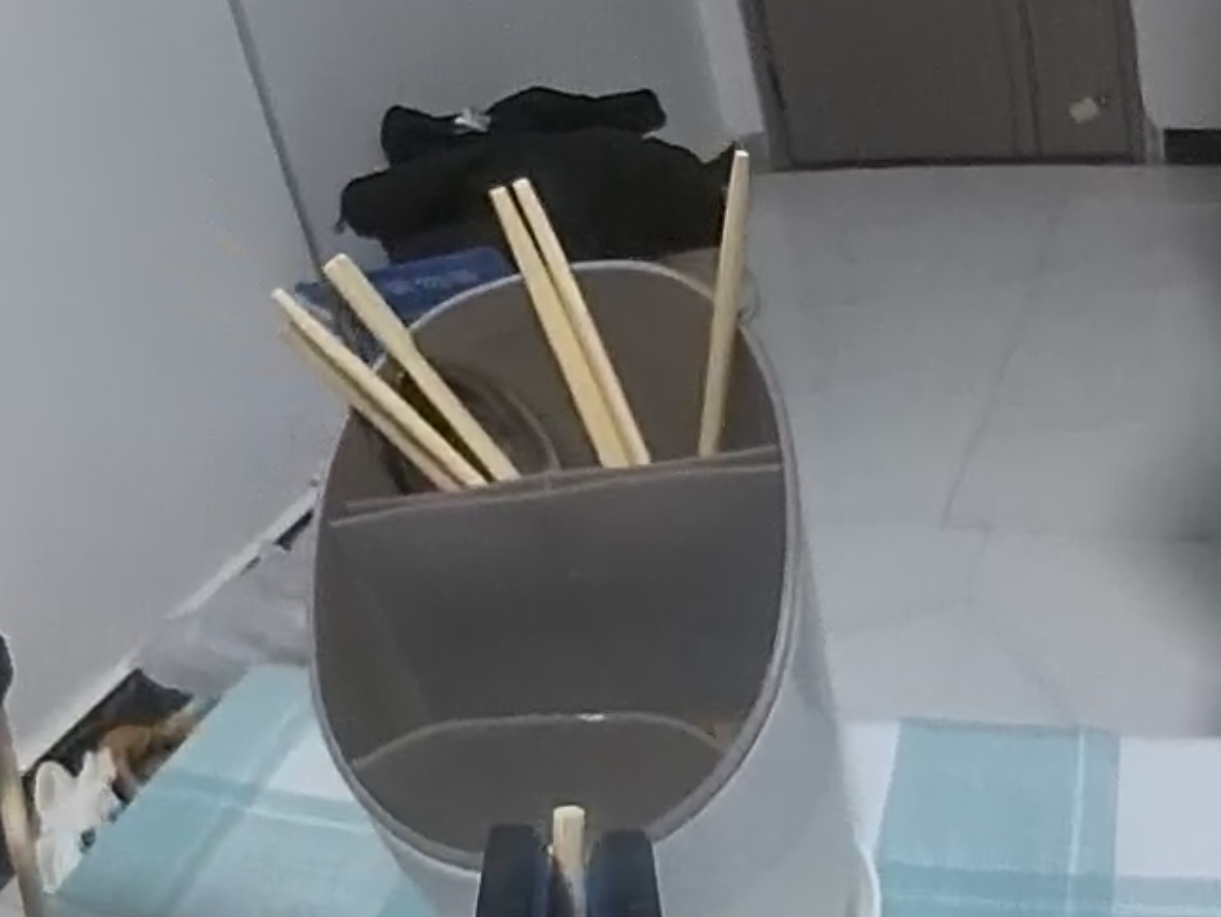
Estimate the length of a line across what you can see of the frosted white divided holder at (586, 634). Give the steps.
Actual size ≈ 11.0 cm
Edge pixels: (322, 731), (819, 636)
Size in pixels = √((819 − 322)² + (731 − 636)²) = 506 px
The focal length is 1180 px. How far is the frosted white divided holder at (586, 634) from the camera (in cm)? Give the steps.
Distance from the camera = focal length × actual size / size in pixels = 1180 × 11.0 / 506 = 25.7 cm
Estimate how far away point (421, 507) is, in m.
0.269
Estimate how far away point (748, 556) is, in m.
0.253
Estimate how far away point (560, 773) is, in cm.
24.6
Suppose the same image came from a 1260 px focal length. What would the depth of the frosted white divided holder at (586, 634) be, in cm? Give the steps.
Distance from the camera = focal length × actual size / size in pixels = 1260 × 11.0 / 506 = 27.4 cm
